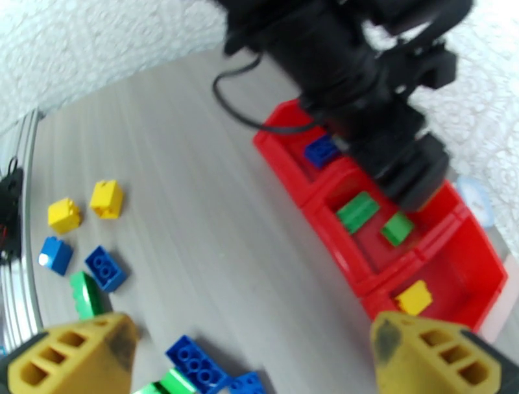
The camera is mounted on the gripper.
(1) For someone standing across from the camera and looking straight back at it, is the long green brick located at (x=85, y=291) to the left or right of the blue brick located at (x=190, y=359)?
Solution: Right
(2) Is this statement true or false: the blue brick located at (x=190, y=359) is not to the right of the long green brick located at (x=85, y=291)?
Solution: False
